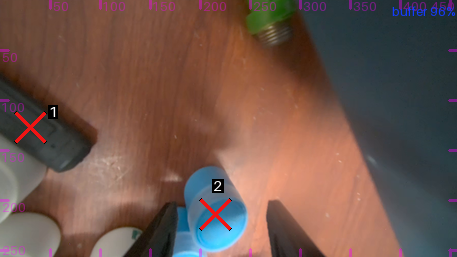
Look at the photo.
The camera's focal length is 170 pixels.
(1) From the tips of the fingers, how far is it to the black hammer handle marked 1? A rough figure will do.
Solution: 0.10 m
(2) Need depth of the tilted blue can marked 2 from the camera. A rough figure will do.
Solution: 0.09 m
